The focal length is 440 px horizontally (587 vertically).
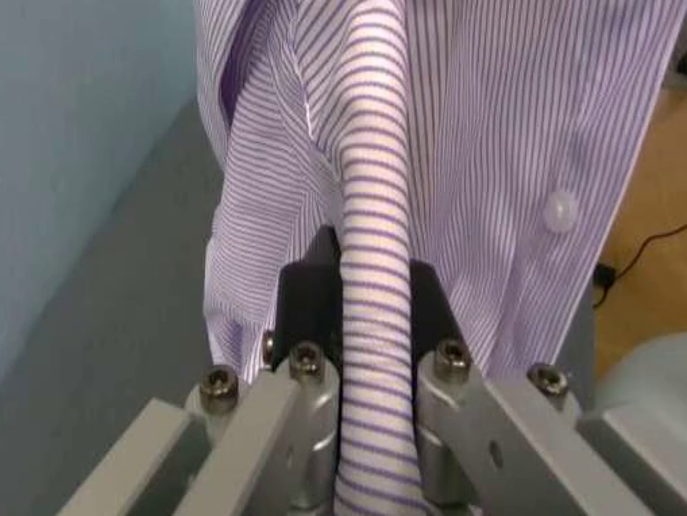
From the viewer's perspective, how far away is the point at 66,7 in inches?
20.74

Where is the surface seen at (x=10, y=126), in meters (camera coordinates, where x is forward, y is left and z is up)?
(0.479, 0.393, 0.116)

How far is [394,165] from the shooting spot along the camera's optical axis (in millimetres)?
115

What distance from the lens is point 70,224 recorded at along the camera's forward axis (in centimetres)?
57.8

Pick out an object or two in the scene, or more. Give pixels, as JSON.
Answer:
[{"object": "shirt", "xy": [369, 339]}]

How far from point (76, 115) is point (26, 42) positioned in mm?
95

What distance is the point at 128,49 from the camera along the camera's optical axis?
2.073 ft

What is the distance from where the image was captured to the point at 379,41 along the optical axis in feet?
0.39

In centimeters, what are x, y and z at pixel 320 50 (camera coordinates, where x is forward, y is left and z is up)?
(12.9, 0.7, 4.6)

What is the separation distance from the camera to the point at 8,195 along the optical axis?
48.8cm

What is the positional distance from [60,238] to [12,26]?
0.20 meters

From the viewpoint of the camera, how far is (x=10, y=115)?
0.48 meters

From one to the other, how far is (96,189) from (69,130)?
7.9 centimetres

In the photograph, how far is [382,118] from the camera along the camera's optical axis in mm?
115
